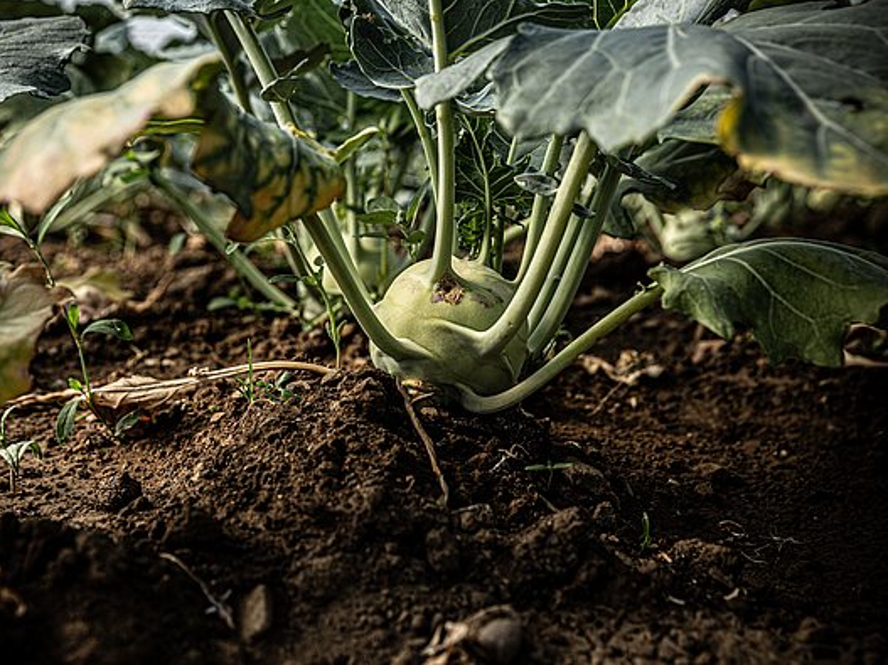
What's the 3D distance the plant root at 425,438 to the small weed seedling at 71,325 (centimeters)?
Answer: 19.0 cm
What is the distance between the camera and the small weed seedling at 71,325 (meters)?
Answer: 0.726 m
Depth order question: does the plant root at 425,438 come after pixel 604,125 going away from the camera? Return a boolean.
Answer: true
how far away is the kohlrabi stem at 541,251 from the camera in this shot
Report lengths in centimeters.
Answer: 70.0 cm
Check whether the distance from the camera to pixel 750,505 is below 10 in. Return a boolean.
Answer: false
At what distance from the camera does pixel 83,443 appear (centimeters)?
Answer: 76.1 cm
